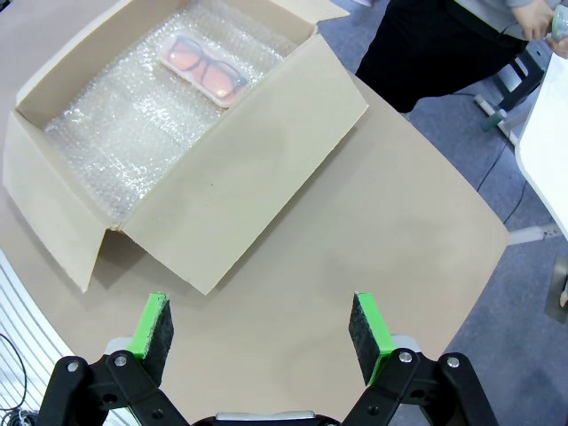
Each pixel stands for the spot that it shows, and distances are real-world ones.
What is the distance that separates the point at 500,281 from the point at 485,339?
320 mm

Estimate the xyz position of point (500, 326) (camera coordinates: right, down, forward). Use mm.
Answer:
(1165, 573, 1383)

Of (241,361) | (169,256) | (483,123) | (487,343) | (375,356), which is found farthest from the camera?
(483,123)

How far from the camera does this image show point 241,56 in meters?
0.45

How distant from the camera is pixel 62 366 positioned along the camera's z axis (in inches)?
3.00

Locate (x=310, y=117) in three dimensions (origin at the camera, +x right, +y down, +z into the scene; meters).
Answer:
(0.032, -0.128, 0.388)

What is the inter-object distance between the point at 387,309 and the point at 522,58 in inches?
70.96

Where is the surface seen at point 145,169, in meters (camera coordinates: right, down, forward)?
(-0.188, -0.067, 0.402)

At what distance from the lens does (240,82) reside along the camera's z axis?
0.43 m

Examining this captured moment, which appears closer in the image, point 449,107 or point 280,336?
point 280,336

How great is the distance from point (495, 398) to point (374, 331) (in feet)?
6.29

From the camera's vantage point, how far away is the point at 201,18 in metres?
0.45

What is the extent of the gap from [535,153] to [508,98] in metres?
1.40

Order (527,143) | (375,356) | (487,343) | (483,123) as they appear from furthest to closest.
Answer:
(483,123) > (487,343) > (527,143) > (375,356)

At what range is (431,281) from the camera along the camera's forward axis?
0.43 metres

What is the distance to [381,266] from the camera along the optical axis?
1.401 ft

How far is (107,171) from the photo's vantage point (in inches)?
15.49

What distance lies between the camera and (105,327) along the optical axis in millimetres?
372

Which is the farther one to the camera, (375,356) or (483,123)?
(483,123)

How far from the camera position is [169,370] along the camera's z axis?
0.37 m

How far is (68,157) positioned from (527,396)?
2353 mm

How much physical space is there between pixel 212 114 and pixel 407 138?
0.30m

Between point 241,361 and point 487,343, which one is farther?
point 487,343
